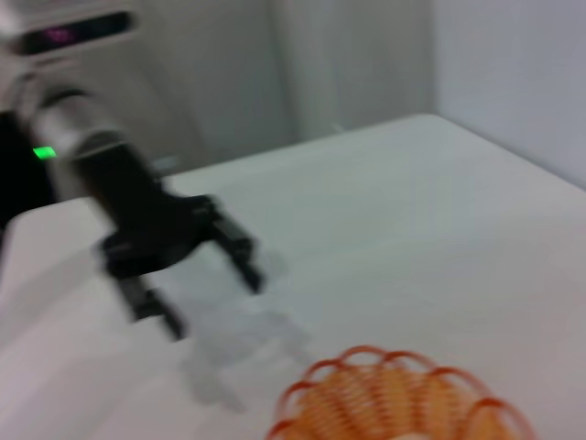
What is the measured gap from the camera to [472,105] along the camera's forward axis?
781 mm

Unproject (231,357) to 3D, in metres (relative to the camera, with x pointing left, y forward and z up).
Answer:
(0.054, 0.442, -0.109)

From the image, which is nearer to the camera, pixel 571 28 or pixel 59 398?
pixel 59 398

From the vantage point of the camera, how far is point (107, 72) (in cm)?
145.5

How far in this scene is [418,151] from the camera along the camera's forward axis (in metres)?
0.746

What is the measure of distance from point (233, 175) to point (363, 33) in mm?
427

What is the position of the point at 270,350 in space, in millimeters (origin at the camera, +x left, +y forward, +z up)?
(23, 444, -103)

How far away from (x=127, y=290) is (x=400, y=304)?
23.1cm

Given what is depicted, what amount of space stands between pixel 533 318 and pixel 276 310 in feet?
0.692

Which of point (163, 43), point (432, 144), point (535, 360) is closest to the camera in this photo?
point (535, 360)

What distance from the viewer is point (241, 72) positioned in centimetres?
154.4

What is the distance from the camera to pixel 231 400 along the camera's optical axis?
0.404m

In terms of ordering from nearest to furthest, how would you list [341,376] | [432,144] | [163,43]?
[341,376] → [432,144] → [163,43]

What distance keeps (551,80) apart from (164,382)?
513 mm

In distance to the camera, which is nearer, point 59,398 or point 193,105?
point 59,398

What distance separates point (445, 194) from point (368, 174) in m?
0.108

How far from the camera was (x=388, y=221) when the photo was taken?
1.967 feet

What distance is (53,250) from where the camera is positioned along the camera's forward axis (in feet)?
2.040

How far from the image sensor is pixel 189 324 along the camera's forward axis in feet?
1.586

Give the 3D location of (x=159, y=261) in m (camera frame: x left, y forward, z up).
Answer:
(0.090, 0.359, -0.026)

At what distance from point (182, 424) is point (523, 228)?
374mm

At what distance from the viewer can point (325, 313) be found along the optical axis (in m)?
0.477

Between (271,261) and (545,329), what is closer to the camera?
(545,329)
